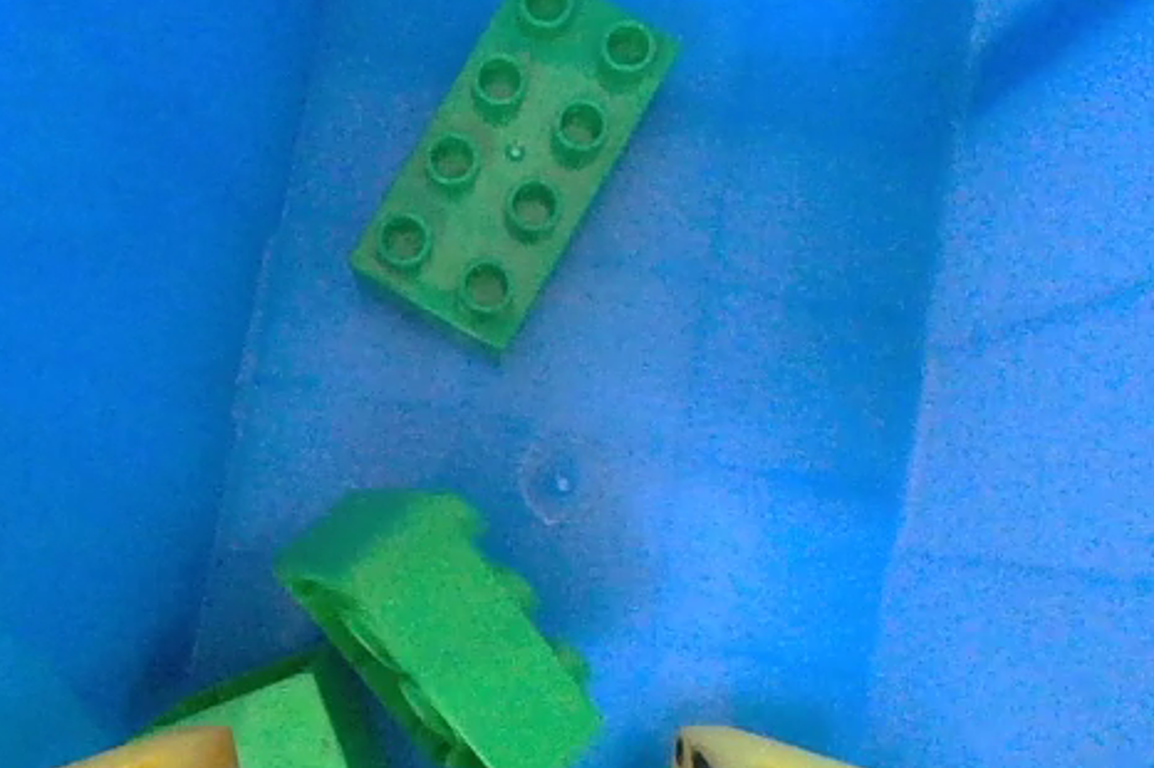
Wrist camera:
In a coordinate system for this image where y increases upward, would the small green lego at (427,618) get a higher y value than the long green lego at (486,204)? no
Tearing strips off a print of this image starting at its top, which of the small green lego at (427,618) or the long green lego at (486,204) is torn away first? the long green lego
